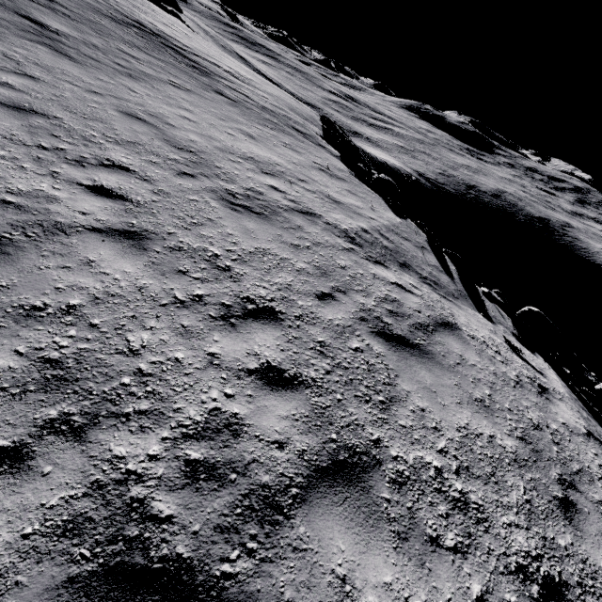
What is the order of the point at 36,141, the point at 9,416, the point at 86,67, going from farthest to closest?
the point at 86,67 → the point at 36,141 → the point at 9,416

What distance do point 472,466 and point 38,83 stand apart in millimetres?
11069

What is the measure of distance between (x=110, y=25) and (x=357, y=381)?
19.8 m

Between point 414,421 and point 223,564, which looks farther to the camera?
point 414,421

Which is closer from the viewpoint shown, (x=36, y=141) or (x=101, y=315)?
(x=101, y=315)

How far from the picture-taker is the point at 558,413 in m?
5.20

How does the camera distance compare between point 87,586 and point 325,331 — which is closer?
point 87,586

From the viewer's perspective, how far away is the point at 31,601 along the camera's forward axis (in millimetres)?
1688

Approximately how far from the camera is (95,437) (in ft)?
7.76

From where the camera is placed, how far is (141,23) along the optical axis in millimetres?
17781

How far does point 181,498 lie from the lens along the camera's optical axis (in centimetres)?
229

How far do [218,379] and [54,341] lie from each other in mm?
1536

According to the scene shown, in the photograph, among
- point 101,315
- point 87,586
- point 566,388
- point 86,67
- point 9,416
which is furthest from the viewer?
point 86,67

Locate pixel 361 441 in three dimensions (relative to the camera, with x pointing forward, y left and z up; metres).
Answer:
(3.27, -0.66, -1.53)

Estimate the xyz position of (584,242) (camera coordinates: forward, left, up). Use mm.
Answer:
(72750, -68544, 14209)

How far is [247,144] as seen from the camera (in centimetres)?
984

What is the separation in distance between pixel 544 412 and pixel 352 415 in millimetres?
3871

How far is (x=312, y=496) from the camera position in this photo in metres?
2.67

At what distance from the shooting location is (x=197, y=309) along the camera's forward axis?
3746 millimetres

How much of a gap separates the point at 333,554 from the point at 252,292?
3.10 m

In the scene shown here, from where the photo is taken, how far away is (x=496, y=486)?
3.52 meters

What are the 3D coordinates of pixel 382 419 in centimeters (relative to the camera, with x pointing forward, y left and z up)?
(361, -98, -141)

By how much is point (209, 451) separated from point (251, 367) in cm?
102
